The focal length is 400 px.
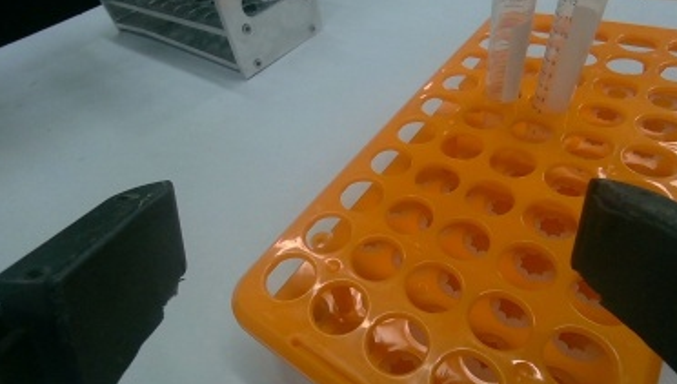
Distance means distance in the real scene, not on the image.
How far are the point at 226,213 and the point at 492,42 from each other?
0.169 meters

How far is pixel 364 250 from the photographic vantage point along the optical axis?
14.6 cm

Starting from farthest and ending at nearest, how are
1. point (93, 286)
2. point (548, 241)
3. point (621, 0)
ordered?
point (621, 0) → point (548, 241) → point (93, 286)

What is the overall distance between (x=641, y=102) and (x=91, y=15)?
0.610m

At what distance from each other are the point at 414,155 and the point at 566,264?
0.242 feet

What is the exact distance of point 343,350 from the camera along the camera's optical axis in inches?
4.70

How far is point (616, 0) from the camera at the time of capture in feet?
1.087

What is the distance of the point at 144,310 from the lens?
7.3cm

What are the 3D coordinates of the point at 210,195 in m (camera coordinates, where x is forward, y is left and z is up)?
(0.252, 0.081, -0.002)

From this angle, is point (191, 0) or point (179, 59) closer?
point (191, 0)

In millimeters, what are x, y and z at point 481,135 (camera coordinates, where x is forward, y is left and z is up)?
(173, -63, 25)

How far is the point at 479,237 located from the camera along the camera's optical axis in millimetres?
143

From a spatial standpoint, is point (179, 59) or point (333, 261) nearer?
point (333, 261)

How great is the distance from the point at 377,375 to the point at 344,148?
0.169 meters

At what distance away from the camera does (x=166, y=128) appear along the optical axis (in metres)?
0.315

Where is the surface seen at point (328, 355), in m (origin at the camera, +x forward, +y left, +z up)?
(0.119, 0.003, -0.050)

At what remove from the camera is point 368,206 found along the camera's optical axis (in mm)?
163

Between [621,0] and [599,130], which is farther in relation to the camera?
[621,0]

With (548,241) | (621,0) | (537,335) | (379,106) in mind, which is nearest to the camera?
(537,335)

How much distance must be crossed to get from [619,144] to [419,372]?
123 mm

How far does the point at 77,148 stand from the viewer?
12.45 inches

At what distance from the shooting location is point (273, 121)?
0.296 m

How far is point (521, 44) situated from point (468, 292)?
0.107 meters
